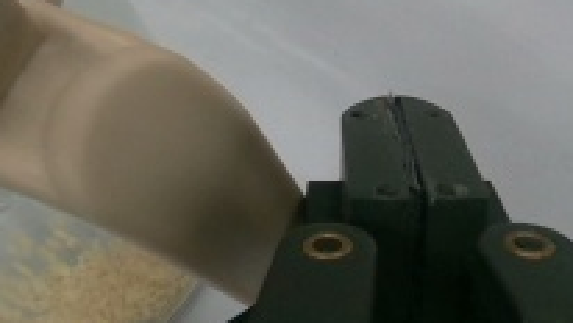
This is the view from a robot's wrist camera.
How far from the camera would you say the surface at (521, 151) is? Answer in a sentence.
Relative to the camera, the surface at (521, 151) sits at a depth of 0.136 meters.
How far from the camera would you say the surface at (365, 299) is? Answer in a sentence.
Relative to the camera, the surface at (365, 299) sits at a depth of 0.062 meters.
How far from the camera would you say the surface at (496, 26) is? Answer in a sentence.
Relative to the camera, the surface at (496, 26) sits at a depth of 0.150 meters.
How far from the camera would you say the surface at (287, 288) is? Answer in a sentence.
Relative to the camera, the surface at (287, 288) sits at a depth of 0.065 meters.
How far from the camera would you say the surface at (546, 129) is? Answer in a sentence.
Relative to the camera, the surface at (546, 129) sits at a depth of 0.137 meters.
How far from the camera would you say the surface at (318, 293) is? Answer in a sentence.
Relative to the camera, the surface at (318, 293) sits at a depth of 0.064 meters.
